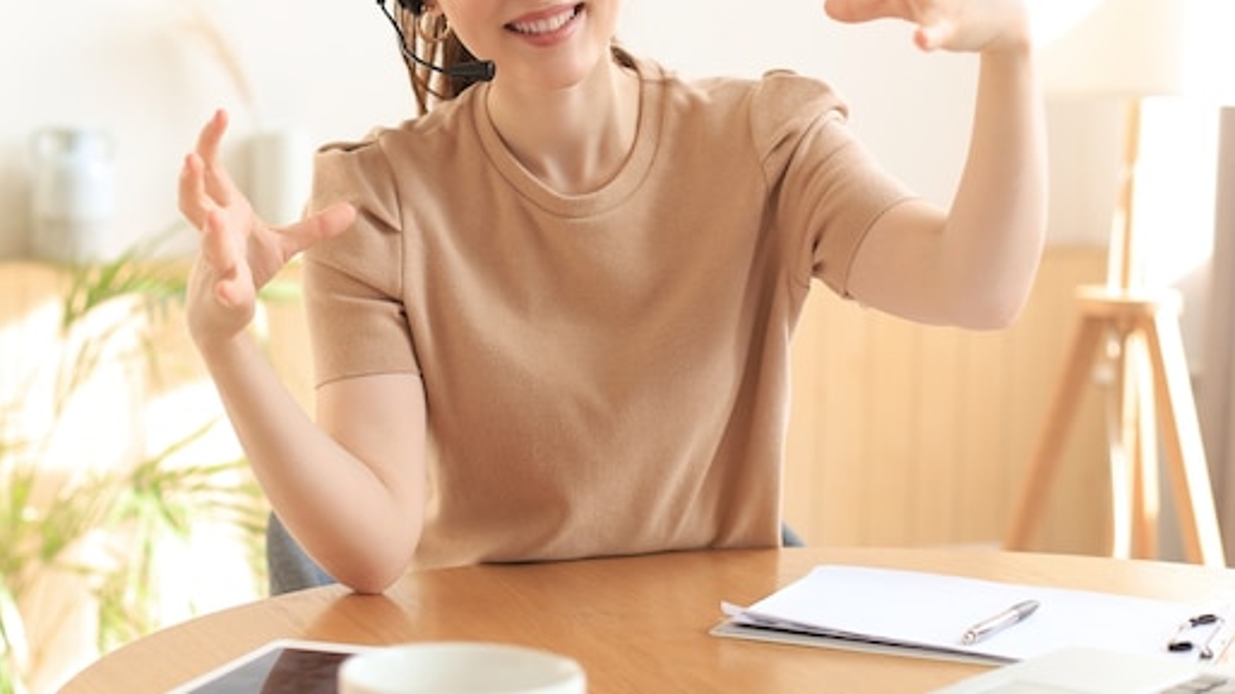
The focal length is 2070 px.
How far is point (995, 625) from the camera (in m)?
1.44
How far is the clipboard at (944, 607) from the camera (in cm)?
146.4
